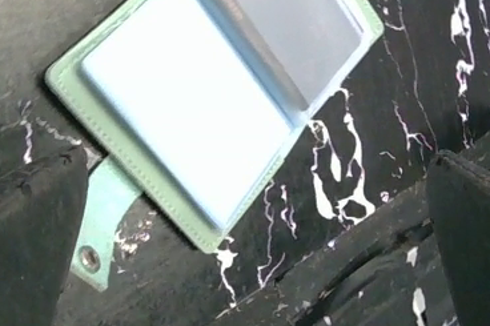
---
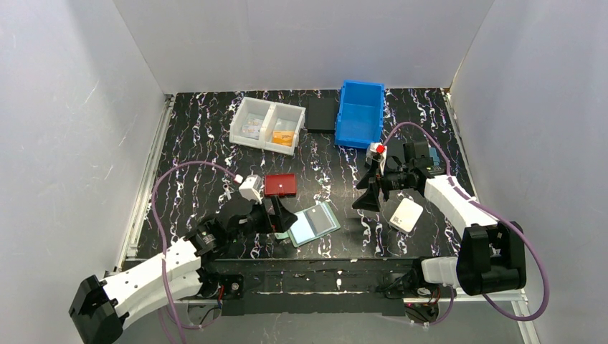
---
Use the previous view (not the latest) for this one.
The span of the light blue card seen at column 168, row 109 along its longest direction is 9.1 centimeters.
